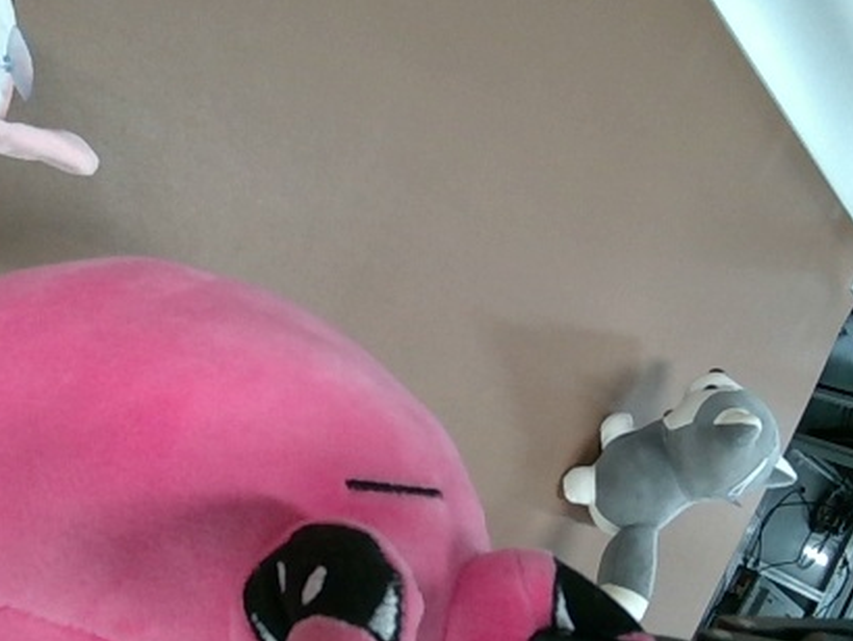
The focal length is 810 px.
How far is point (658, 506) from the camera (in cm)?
77.6
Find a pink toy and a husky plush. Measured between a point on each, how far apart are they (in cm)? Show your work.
Pink toy: pixel (113, 498), depth ≈ 17.2 cm
Husky plush: pixel (714, 448), depth ≈ 72.6 cm
Difference across the image ≈ 34.6 cm
Depth difference = 72.6 − 17.2 = 55.4 cm
Straight-line distance = √(difference across the image² + depth difference²) = √(34.6² + 55.4²) = 65.3 cm
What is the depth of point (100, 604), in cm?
16.7
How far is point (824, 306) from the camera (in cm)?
103.1
